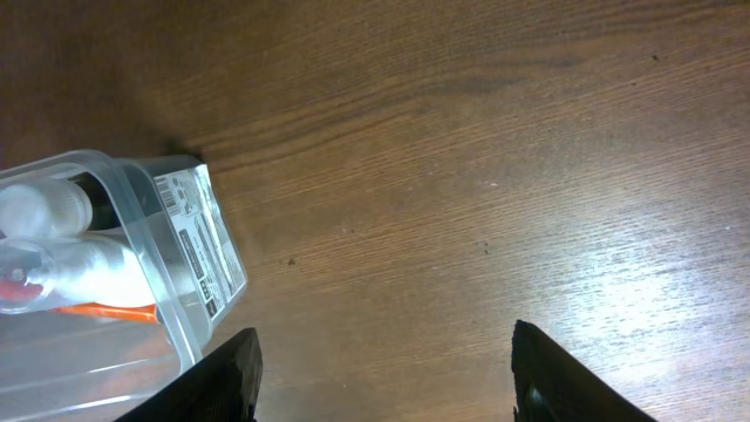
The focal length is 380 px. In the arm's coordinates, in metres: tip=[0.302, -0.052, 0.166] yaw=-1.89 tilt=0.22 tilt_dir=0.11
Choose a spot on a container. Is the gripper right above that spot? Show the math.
Container: pixel (84, 363)
Spot straight below the gripper: (396, 202)
Error right in the image ≈ -0.270 m
Error up in the image ≈ -0.152 m
Image right, in the arm's axes = (cos(yaw), sin(yaw)) = (cos(-1.89), sin(-1.89)) = (-0.314, -0.949)
Image up, in the arm's axes = (-sin(yaw), cos(yaw)) = (0.949, -0.314)
Move = error right * image right + error up * image up = -0.270 * (-0.314, -0.949) + (-0.152) * (0.949, -0.314) = (-0.059, 0.304) m
New position = tip + move = (0.302, -0.052) + (-0.059, 0.304) = (0.243, 0.252) m
Distance to move = sqrt((-0.059)^2 + 0.304^2) = 0.310 m
Lined up (within 0.02 m)? 0.310 >= 0.02, so no
